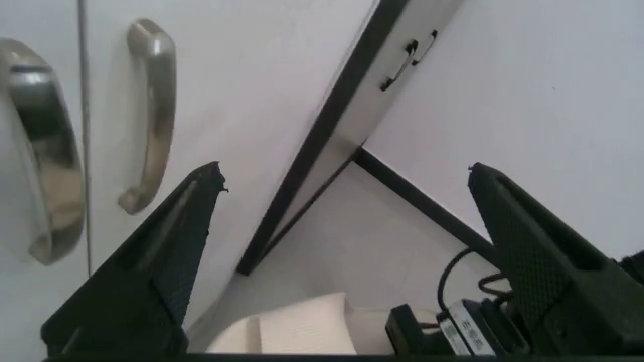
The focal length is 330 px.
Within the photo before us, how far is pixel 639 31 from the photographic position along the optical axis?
0.671 metres
